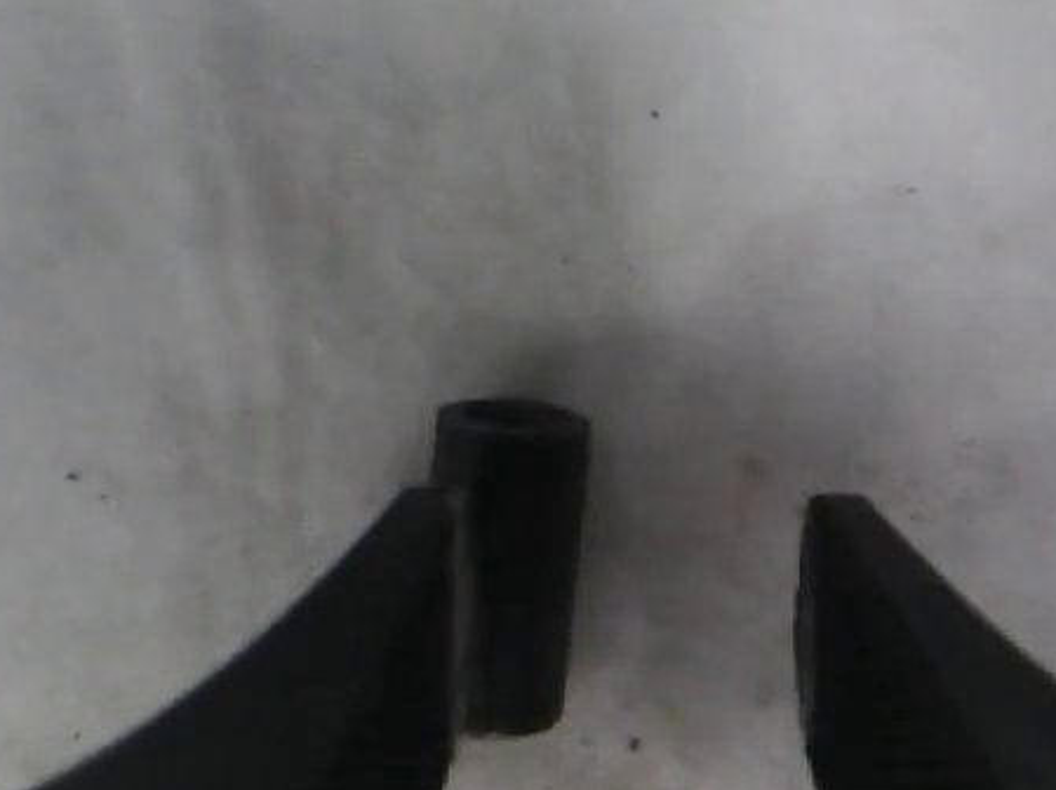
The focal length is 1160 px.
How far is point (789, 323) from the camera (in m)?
0.138
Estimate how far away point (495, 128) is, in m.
0.138
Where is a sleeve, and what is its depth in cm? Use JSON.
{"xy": [511, 553], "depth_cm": 12.3}
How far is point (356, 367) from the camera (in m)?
0.139
